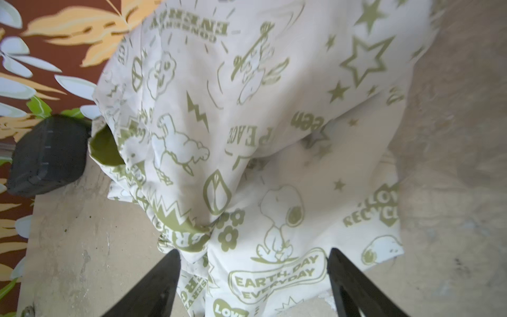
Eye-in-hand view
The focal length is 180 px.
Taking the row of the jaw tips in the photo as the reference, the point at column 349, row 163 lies above it.
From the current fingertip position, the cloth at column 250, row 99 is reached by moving 0 centimeters left, 7 centimeters up and 5 centimeters forward.
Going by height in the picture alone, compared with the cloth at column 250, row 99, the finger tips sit lower.
